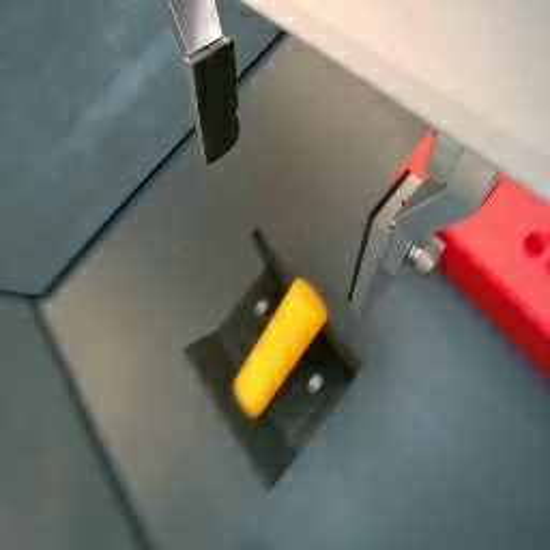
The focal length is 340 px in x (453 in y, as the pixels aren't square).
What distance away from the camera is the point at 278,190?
374 millimetres

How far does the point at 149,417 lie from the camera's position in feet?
1.110

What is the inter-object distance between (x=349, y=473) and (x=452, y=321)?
14.3 centimetres

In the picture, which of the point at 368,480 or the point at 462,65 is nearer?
the point at 462,65

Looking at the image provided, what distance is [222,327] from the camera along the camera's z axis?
0.340 meters

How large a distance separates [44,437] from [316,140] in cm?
36.2

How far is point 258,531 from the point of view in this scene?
0.976ft

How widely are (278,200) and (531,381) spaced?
0.268 metres

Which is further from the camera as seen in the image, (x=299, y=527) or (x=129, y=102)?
(x=129, y=102)

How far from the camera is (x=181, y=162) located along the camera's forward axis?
405mm

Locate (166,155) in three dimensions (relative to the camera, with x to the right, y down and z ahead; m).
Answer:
(-0.123, -0.108, 0.404)

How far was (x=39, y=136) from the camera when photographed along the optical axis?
358 mm

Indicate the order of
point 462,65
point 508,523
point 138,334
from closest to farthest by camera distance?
point 462,65 < point 508,523 < point 138,334

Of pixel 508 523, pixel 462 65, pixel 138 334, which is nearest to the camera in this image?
pixel 462 65

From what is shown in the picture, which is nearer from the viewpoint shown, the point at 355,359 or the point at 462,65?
the point at 462,65

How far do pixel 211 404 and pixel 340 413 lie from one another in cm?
12.5

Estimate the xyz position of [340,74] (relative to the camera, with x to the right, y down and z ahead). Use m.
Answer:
(0.085, -0.179, 0.397)

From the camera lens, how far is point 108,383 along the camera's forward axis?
1.162 ft

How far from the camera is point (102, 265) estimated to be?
0.390m

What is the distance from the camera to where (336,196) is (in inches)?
14.22

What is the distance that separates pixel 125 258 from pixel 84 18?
0.641 feet

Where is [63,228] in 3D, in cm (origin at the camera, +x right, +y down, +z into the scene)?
(-23.6, -4.0, 38.1)

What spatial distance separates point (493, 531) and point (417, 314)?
0.467 ft
